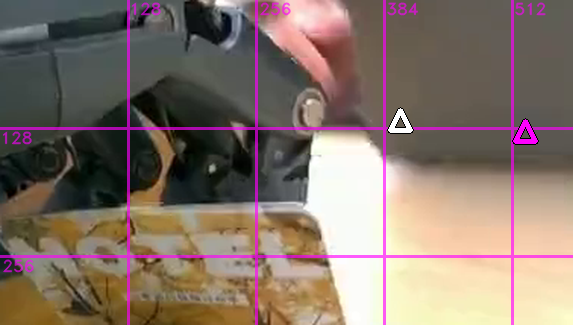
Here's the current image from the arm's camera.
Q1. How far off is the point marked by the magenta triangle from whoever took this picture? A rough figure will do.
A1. Approximately 308 millimetres.

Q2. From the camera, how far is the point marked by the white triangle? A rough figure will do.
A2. Approximately 337 millimetres.

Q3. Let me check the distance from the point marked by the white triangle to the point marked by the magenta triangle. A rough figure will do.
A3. Approximately 61 millimetres.

